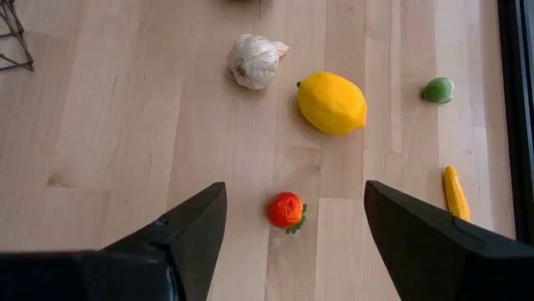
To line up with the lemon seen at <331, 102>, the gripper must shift right.
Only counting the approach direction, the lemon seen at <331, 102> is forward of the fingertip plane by 14.0 cm.
